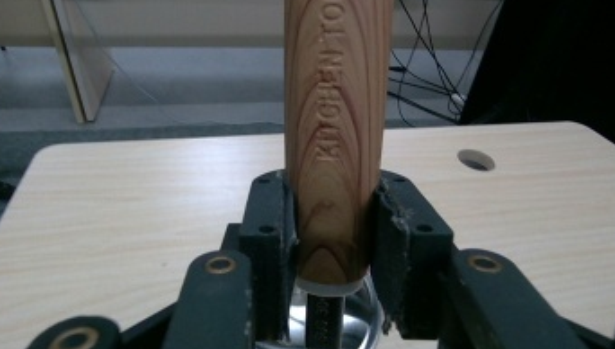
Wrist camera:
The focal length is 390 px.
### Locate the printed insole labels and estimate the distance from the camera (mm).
Printed insole labels not found

### Can you measure the spot at pixel (522, 139) to the wooden handle at pixel (333, 110)?
Around 590 mm

